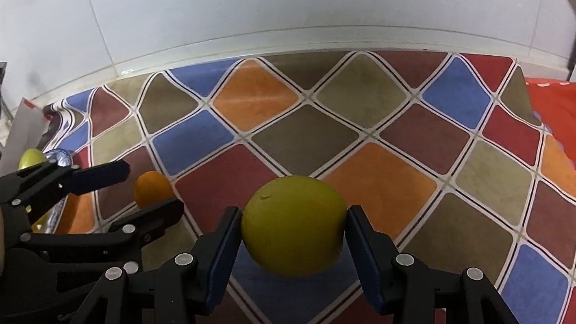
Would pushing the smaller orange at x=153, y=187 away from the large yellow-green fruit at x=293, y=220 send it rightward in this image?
no

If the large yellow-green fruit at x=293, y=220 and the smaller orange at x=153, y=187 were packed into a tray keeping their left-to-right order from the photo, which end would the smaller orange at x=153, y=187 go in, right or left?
left

